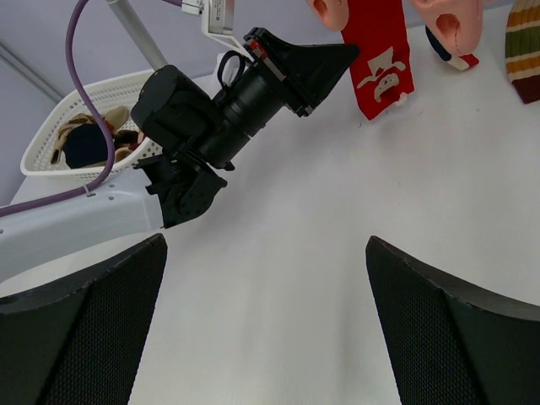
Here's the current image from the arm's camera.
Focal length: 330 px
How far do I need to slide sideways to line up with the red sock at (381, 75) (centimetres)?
Right 14.1 cm

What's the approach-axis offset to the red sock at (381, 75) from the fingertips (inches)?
12.2 in

